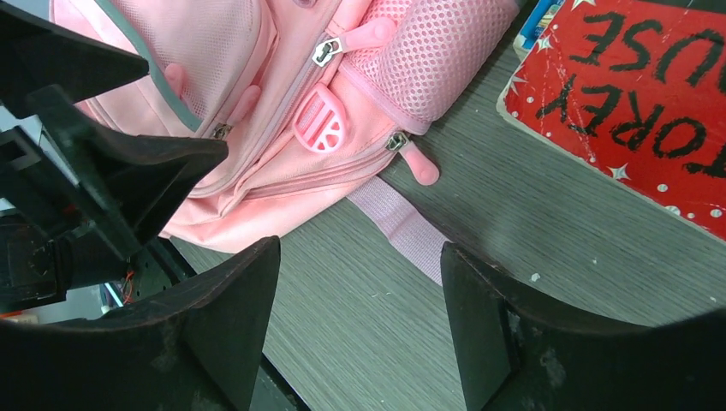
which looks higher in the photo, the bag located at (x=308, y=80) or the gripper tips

the bag located at (x=308, y=80)

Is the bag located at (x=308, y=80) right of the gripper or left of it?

left

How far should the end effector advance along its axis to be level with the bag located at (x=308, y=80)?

approximately 111 millimetres

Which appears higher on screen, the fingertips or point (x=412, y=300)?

the fingertips

